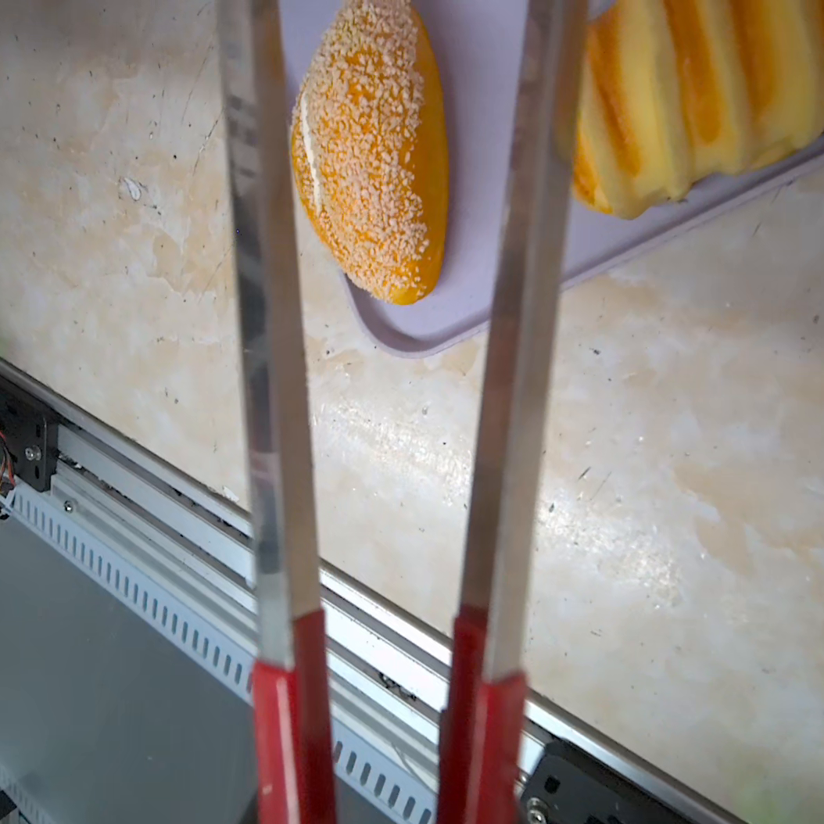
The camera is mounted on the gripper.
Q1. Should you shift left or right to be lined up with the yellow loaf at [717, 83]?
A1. right

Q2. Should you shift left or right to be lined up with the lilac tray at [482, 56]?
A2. right

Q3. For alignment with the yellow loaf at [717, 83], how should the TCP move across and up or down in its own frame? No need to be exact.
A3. right by 0.10 meters, up by 0.11 meters

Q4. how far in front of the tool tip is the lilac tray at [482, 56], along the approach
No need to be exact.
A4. 0.20 meters

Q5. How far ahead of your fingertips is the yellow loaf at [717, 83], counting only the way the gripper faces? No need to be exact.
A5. 0.12 meters

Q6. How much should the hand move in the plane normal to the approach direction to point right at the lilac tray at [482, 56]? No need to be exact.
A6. right by 0.04 meters, up by 0.13 meters

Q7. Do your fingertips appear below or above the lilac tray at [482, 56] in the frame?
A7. below

